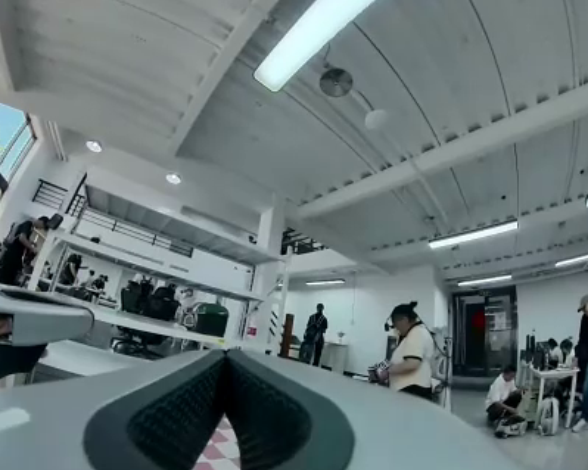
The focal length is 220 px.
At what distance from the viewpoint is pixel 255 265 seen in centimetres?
259.7

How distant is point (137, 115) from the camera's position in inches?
68.97

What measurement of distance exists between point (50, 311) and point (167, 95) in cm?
219.2

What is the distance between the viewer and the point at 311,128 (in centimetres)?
199.4

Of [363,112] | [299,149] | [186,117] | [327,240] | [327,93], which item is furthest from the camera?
[327,240]

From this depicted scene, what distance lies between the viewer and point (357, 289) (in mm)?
5224

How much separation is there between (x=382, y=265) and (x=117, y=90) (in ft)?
16.693

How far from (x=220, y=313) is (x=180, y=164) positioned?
5.401 ft

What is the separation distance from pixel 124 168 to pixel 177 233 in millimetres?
6031

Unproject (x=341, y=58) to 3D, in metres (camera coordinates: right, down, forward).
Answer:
(0.395, -1.215, 1.373)

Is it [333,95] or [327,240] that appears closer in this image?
[333,95]

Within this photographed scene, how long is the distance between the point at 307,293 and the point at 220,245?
433.3 centimetres

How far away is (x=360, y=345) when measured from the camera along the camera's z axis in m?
4.728

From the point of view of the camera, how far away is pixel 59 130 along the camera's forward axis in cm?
367.7

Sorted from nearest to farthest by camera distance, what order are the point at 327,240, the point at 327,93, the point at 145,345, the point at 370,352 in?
the point at 327,93, the point at 145,345, the point at 327,240, the point at 370,352

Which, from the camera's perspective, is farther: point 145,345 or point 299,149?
point 145,345

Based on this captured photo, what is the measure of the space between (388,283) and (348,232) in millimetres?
1844

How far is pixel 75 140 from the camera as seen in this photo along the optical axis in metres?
4.442

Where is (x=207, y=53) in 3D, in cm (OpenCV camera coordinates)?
(-54.5, -134.6, 128.8)

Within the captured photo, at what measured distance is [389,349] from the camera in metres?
4.301

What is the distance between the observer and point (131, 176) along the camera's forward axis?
19.061ft

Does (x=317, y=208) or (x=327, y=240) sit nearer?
(x=317, y=208)

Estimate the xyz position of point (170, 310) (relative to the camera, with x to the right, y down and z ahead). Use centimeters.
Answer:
(-170.7, 108.9, 271.3)
